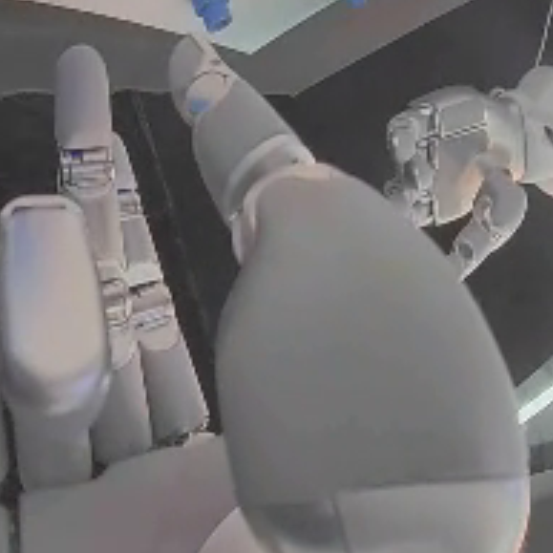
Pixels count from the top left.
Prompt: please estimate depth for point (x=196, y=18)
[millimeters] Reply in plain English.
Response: Relative to the camera, point (x=196, y=18) sits at a depth of 226 mm.

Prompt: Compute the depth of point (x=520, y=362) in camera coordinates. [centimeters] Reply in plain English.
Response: Point (x=520, y=362) has a depth from the camera of 127.6 cm.

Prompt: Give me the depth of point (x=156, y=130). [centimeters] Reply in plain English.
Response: Seen from the camera, point (x=156, y=130) lies at a depth of 77.9 cm.

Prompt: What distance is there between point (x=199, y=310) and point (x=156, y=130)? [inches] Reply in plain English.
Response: The distance from point (x=199, y=310) to point (x=156, y=130) is 13.0 in.

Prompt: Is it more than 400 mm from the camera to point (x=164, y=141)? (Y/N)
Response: Y

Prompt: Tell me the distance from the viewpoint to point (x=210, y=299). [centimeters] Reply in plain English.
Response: In camera coordinates, point (x=210, y=299) has a depth of 86.1 cm.

